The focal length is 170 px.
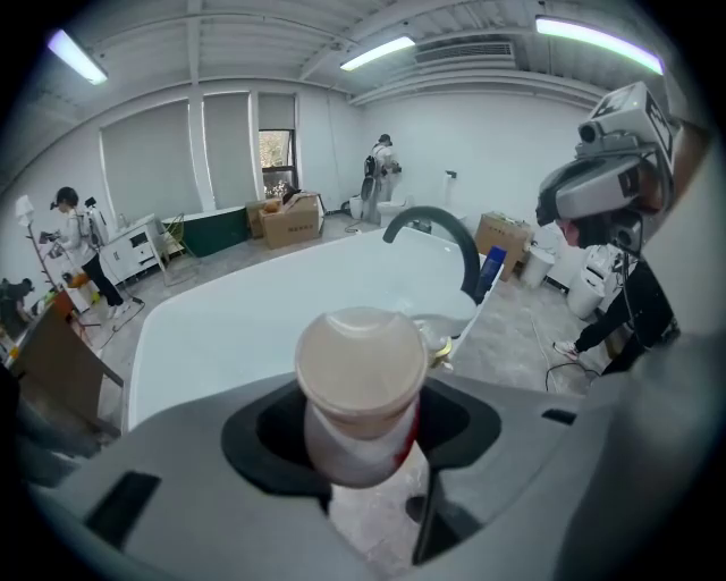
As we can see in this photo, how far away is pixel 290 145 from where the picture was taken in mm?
2780

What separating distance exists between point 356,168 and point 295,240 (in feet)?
9.231

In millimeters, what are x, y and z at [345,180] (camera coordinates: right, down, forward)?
(-391, -2584, 3793)

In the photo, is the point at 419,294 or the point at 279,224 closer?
the point at 419,294

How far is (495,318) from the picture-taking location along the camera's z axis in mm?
1273

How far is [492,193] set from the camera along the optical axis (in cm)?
204.8

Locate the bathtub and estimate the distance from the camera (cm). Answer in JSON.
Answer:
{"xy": [226, 330], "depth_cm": 61.0}

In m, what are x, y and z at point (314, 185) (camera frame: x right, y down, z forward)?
(-1.042, -2.261, 3.437)

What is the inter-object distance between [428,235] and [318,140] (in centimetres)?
359.4

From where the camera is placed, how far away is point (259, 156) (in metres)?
2.411

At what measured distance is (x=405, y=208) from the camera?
3.036 metres

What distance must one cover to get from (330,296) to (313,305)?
0.373ft

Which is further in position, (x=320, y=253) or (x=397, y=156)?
(x=397, y=156)

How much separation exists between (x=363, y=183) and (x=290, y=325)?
130.61 inches

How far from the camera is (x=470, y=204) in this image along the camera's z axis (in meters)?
2.399

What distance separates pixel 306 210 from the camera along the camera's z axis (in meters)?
2.202

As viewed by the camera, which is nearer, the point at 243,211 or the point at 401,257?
the point at 401,257

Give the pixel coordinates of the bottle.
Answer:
(361,390)

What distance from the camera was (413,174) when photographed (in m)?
2.939
